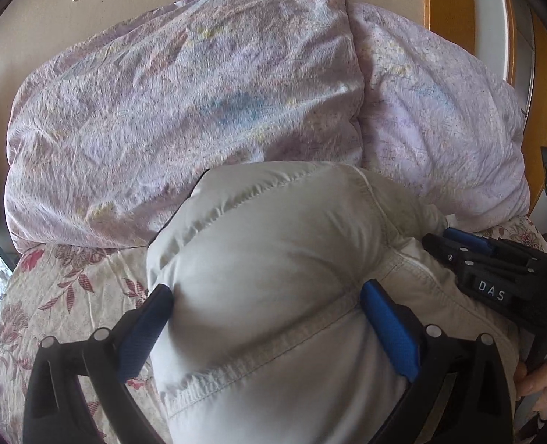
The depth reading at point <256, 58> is 18.4 centimetres.
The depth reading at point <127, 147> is 20.6 centimetres.
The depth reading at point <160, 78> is 18.7 centimetres.
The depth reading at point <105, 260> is 22.1 centimetres.
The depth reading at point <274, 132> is 20.0 centimetres.
